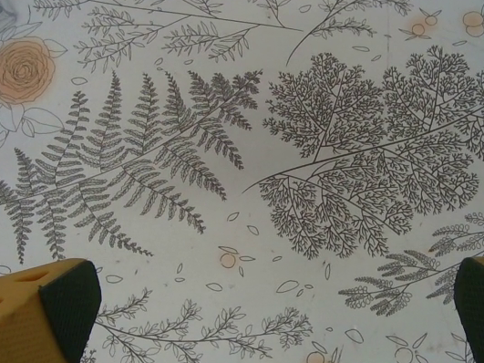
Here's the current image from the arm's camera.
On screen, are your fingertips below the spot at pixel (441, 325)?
No
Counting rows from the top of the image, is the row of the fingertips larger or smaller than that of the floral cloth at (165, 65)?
Larger
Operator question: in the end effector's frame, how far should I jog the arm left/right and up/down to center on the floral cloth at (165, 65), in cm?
Left 6.2 cm, then up 2.4 cm
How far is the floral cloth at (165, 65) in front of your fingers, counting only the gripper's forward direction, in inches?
Around 5.1 in
